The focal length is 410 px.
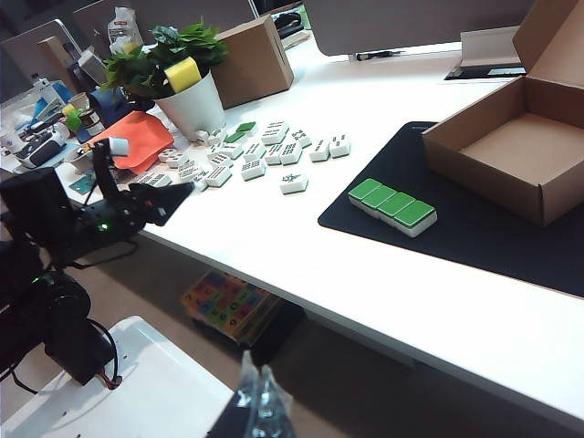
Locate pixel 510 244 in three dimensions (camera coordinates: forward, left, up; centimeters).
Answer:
(47.0, -24.1, -3.0)

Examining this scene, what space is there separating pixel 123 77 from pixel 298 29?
0.80 m

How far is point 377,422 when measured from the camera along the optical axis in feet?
3.72

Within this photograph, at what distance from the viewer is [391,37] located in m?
1.01

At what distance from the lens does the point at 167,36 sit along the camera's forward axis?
39.60 inches

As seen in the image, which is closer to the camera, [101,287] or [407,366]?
[407,366]

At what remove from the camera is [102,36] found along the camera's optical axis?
179.4 cm

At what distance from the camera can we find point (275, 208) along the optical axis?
2.314 feet

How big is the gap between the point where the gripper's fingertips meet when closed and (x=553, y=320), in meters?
0.39

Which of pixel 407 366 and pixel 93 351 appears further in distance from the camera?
pixel 407 366

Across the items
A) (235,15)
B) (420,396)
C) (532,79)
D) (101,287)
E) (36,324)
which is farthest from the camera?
(101,287)

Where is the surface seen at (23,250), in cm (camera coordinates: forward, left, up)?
(45.4, 29.8, -3.6)

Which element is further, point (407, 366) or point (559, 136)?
point (407, 366)

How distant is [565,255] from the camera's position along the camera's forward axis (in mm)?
432

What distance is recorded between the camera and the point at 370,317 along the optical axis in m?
0.47

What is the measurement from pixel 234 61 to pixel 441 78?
55.0 centimetres

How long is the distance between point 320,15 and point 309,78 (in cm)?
16.0

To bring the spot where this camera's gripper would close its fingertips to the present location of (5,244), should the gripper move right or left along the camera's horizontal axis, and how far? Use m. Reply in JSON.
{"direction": "left", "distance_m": 0.302}

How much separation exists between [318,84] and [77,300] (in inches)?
31.38

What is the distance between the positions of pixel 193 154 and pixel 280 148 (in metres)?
0.29

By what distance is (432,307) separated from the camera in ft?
1.46

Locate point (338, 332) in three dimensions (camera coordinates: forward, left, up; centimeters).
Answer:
(140.3, -13.8, -38.8)

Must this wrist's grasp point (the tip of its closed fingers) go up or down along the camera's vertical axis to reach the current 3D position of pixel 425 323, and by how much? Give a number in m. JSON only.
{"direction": "down", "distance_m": 0.073}

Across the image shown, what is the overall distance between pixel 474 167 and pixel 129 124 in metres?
0.88

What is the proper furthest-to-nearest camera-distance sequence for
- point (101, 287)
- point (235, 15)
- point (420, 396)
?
point (101, 287), point (235, 15), point (420, 396)

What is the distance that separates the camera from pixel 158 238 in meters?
0.79

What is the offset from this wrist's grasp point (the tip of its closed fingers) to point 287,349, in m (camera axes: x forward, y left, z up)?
(1.330, 0.023, -0.417)
